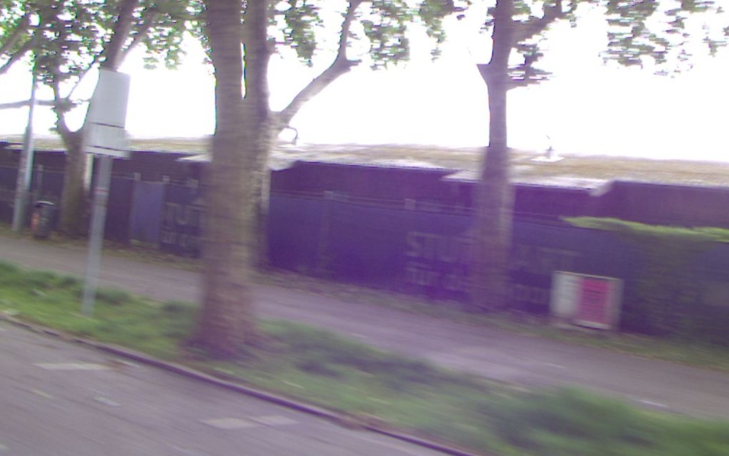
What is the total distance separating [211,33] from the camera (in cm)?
914

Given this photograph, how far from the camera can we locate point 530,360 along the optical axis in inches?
413

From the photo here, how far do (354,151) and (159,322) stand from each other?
17.5 metres

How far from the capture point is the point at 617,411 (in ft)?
24.5

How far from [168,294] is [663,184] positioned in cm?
1234

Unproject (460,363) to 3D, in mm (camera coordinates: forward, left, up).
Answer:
(9883, -1281, -1738)

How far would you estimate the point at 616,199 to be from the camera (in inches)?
782

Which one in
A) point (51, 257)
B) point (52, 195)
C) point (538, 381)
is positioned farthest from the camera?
point (52, 195)

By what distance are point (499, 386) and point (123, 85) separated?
23.2 ft

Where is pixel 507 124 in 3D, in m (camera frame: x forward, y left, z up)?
(14.95, -2.90, 2.00)

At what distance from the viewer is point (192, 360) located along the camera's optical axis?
9299 mm

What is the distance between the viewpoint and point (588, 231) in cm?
1508

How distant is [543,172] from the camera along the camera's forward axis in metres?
21.3

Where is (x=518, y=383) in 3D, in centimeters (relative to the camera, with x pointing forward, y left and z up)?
(900, -189, -183)

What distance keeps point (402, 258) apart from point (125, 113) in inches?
316

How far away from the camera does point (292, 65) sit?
2207cm

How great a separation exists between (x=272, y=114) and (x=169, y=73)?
1867 centimetres

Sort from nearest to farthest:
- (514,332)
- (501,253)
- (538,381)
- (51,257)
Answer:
(538,381) < (514,332) < (501,253) < (51,257)

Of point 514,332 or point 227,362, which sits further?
point 514,332

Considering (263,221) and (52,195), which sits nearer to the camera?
(263,221)

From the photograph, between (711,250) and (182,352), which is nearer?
(182,352)

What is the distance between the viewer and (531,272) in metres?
15.9

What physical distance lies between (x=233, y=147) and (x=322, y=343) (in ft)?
8.74
